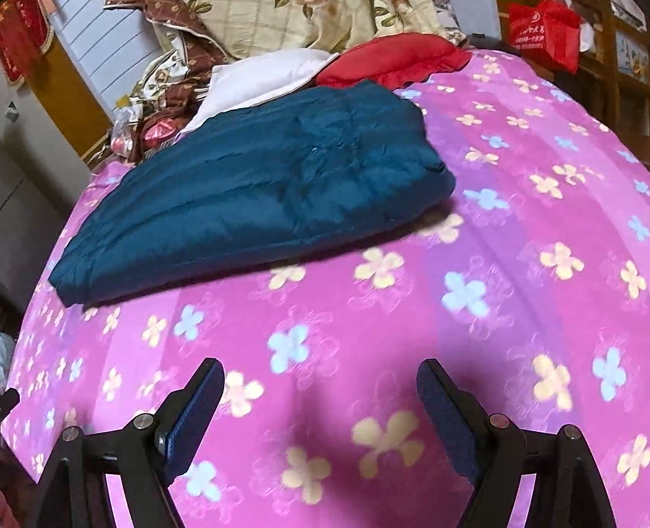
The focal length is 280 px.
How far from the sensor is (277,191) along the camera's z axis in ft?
0.763

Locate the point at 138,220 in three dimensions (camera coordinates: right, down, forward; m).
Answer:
(-0.204, -0.052, 0.262)

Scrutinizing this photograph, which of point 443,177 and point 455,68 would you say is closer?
point 443,177

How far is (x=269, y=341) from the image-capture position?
0.220m

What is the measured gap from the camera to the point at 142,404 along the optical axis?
0.698 ft

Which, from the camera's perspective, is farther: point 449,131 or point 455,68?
point 455,68

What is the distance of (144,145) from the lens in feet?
2.601

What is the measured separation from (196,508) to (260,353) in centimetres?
14.6

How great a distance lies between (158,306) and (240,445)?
19.5 cm

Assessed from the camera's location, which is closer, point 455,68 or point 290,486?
point 290,486

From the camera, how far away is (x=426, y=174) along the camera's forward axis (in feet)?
0.630

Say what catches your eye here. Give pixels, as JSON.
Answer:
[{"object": "red bag", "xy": [543, 30]}, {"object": "floral cream quilt", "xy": [294, 2]}, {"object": "white panelled wall", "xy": [97, 35]}]

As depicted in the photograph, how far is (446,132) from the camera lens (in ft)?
1.103

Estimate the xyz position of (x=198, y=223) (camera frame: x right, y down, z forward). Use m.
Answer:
(-0.114, -0.038, 0.237)

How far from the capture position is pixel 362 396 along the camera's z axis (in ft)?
0.570

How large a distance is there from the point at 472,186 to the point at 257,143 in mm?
227

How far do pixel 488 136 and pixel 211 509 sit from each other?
50.2 cm

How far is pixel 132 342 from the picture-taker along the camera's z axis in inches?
10.45
